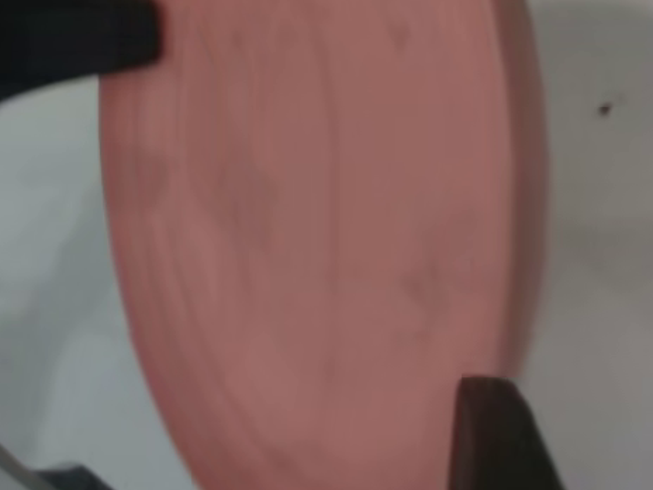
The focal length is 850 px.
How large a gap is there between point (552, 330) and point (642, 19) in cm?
12.5

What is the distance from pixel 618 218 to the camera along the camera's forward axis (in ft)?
1.07

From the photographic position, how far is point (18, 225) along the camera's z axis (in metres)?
0.60

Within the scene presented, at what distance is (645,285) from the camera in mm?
315

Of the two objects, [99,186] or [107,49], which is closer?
[107,49]

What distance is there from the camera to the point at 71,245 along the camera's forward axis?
556 mm

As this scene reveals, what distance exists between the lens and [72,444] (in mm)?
508

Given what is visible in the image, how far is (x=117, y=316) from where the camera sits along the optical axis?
1.661 feet

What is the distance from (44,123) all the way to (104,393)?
223 mm

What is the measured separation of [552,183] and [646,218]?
0.04 meters

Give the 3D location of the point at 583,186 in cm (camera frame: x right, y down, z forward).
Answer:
(9.9, -2.3, 33.8)

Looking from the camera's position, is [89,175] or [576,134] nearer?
[576,134]

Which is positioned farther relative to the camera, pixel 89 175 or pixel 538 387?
pixel 89 175

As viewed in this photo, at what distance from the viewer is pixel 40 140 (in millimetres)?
612

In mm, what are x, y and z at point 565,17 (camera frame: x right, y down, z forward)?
(98, -94, 360)

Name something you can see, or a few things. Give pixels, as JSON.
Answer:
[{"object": "plate", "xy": [308, 207]}]

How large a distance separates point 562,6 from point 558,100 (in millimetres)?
42

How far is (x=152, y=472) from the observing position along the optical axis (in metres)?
0.46
